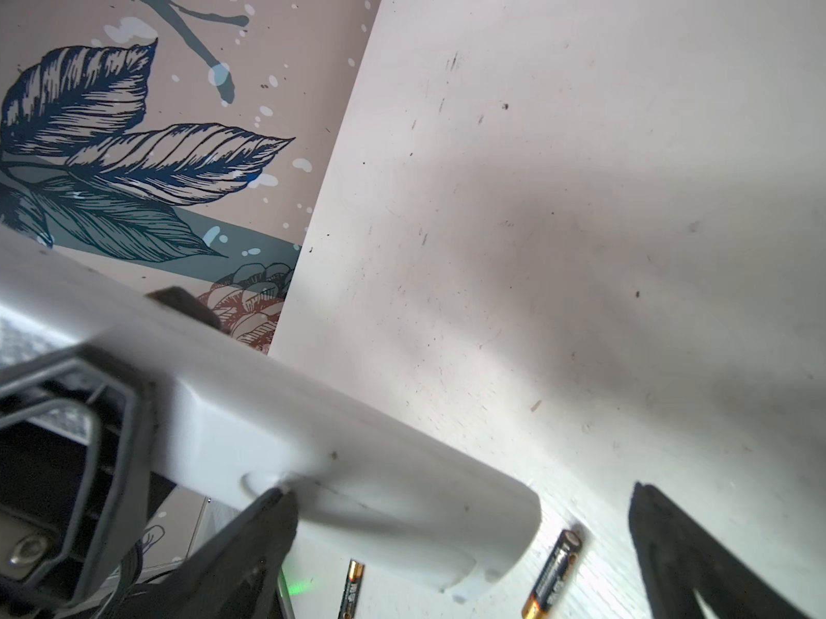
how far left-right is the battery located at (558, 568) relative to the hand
45 mm to the right
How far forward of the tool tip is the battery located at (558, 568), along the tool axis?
Approx. 28 mm
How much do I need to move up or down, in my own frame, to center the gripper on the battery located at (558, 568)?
83 mm down
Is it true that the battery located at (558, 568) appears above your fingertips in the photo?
No
